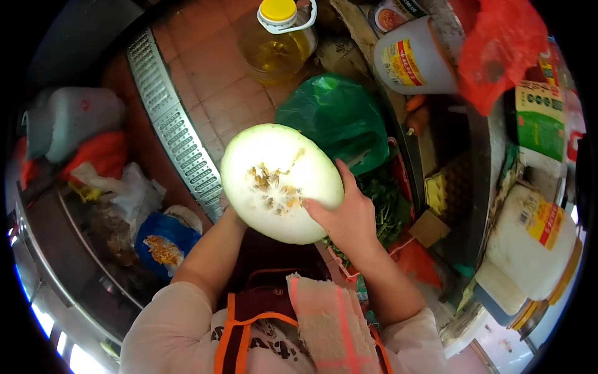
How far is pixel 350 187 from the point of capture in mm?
248

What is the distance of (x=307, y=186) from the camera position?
26.9 cm

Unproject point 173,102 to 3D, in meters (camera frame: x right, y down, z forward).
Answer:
(-0.637, -0.403, 0.773)

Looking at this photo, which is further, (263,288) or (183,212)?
(183,212)

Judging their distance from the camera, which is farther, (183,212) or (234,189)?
(183,212)

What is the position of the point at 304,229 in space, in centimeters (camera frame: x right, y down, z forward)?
(1.0, 7.7, 30.0)

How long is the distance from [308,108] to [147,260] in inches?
41.03

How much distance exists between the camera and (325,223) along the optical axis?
9.68 inches

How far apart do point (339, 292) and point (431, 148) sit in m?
0.532

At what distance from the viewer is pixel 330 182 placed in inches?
9.96

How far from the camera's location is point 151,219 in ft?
2.160

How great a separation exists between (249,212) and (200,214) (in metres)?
0.822

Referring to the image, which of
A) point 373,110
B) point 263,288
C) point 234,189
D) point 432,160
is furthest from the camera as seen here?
point 432,160

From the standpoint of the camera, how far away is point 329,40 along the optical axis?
0.639 m

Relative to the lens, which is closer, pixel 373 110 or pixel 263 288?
pixel 263 288

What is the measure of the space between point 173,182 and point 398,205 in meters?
1.084

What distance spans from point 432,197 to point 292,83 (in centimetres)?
73.9

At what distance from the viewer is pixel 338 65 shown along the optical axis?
66.8cm

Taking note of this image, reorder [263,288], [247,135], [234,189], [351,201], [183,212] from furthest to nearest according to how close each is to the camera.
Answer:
[183,212] → [263,288] → [234,189] → [247,135] → [351,201]

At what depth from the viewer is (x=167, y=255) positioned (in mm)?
700

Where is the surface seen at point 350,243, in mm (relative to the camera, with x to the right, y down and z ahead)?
(66, 77, 227)

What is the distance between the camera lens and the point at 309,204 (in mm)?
268

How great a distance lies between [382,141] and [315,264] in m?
0.394
